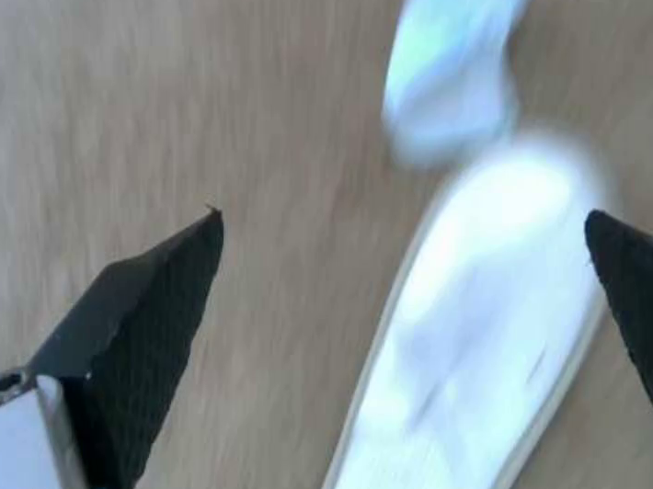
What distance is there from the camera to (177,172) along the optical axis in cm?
36.2

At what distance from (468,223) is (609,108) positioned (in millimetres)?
106

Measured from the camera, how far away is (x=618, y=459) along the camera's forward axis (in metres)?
0.211

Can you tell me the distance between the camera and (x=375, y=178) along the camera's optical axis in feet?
0.971

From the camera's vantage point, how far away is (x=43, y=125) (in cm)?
43.5

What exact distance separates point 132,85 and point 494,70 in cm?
30.9

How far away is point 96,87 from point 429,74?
31.1cm

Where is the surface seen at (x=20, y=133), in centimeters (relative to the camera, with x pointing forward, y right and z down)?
(44.4, -28.9, -8.0)

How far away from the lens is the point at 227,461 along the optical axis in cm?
29.2

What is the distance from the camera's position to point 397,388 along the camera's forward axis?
24.1cm

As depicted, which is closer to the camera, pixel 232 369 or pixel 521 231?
pixel 521 231

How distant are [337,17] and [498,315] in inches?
8.36

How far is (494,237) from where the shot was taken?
23.5 centimetres

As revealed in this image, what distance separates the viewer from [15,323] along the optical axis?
1.276 feet

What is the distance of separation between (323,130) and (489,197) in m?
0.130

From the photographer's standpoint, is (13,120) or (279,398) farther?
(13,120)

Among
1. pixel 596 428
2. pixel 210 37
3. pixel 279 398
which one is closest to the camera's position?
pixel 596 428

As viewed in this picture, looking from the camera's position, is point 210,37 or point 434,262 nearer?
point 434,262

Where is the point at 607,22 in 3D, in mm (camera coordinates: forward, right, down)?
(260, 179, -106)

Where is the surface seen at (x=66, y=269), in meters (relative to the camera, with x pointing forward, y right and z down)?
(0.382, -0.212, 0.015)

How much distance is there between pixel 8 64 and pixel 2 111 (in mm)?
43

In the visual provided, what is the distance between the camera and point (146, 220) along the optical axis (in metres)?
0.363

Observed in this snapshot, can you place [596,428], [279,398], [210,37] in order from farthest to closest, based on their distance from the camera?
[210,37]
[279,398]
[596,428]
